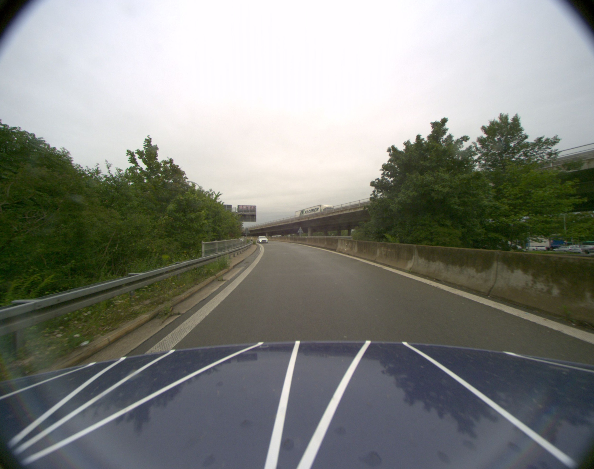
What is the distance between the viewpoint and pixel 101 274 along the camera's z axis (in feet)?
21.1

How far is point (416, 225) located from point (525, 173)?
6629 millimetres

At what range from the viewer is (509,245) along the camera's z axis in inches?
487

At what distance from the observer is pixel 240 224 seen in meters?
33.4

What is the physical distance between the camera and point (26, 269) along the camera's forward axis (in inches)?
169

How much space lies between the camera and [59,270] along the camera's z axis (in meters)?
5.62

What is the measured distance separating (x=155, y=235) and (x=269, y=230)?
6970cm

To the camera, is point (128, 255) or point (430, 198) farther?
point (430, 198)

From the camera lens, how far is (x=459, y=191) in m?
8.88

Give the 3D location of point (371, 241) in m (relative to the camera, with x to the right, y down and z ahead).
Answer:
(4.83, 0.31, 13.80)

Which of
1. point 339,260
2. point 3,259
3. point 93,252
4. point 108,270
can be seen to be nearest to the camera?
point 3,259

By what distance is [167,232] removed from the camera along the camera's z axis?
11.5 m

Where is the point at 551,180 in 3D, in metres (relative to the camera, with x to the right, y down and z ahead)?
(12.04, -2.68, 9.90)

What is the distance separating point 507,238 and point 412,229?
6786 millimetres

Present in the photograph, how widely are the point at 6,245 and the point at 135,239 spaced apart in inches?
122

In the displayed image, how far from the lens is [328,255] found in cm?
1573

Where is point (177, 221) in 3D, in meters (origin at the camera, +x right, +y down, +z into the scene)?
(-7.51, -0.95, 13.00)

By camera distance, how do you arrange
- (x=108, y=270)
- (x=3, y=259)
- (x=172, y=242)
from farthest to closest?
1. (x=172, y=242)
2. (x=108, y=270)
3. (x=3, y=259)

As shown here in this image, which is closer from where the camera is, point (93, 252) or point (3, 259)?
point (3, 259)

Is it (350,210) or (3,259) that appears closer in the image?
(3,259)

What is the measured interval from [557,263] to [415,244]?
23.8m

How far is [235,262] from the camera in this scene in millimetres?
12706

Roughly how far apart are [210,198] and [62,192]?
24.9 m
